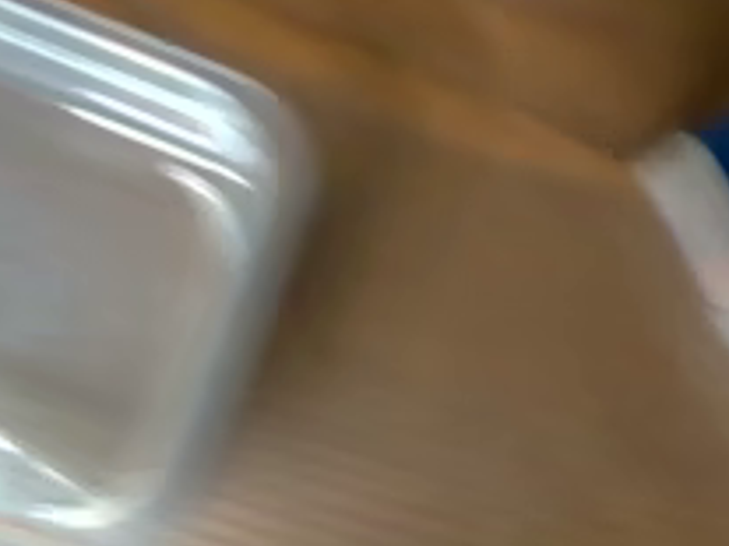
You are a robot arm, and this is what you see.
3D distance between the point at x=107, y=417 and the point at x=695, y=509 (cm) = 16.3
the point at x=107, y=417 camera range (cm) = 31.9
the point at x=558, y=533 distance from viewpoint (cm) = 31.5
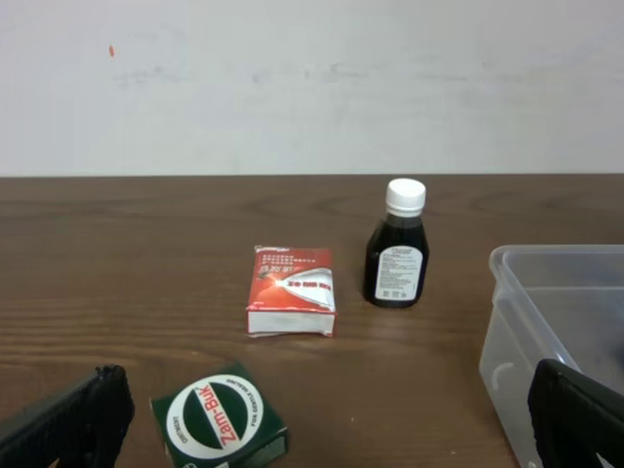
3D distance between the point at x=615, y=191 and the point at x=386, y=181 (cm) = 33.4
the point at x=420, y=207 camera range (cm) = 32.9
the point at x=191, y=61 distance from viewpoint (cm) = 52.5
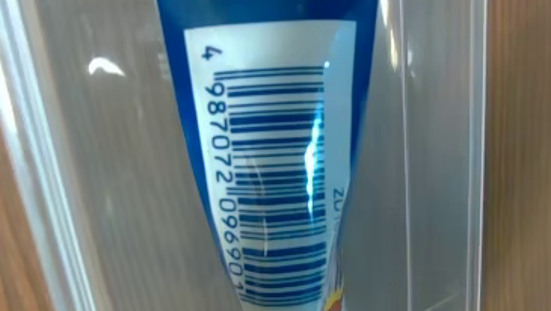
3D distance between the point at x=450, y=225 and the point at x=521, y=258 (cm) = 7.8
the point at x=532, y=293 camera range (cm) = 34.6
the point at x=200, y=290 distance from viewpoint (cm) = 23.7
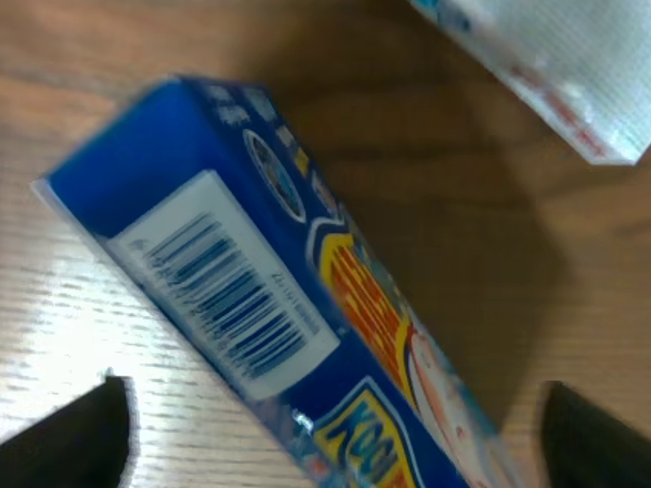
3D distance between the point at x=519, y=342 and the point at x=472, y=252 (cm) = 4.4
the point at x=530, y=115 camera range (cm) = 17.7
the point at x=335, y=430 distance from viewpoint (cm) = 8.4
